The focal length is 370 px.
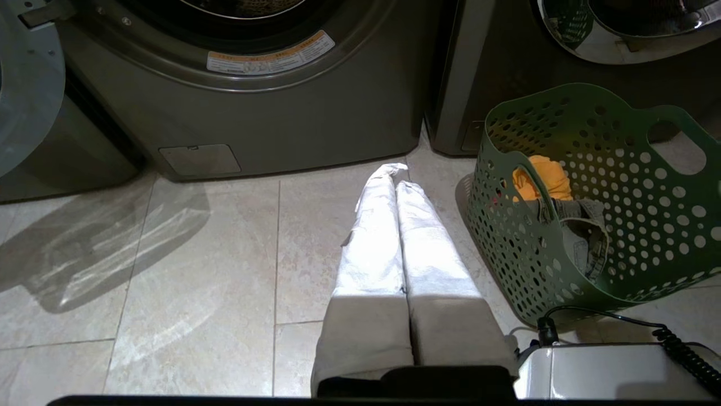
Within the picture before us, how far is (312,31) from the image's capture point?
67.1 cm

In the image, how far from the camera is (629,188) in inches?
26.69

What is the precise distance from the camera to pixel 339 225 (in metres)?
0.889

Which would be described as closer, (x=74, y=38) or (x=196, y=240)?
(x=74, y=38)

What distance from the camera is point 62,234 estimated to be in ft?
2.920

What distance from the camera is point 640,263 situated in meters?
0.690

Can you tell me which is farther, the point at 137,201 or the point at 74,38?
the point at 137,201

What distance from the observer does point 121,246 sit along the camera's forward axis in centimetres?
87.0

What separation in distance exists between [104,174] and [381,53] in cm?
72.8

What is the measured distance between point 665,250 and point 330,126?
2.236 ft

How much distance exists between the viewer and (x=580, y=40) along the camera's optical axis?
0.662 metres

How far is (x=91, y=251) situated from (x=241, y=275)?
14.72 inches

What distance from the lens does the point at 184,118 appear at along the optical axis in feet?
2.473

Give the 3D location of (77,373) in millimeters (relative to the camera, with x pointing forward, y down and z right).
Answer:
(729, 334, -567)

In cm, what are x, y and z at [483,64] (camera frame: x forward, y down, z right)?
(72.0, -28.0, 24.1)

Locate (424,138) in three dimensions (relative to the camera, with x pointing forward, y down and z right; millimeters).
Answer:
(1021, -188, 178)

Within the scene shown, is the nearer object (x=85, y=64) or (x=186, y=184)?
(x=85, y=64)

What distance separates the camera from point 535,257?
58.5cm

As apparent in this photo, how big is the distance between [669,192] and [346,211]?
628 mm

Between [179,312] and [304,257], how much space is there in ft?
0.944

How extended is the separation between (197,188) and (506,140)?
751 mm
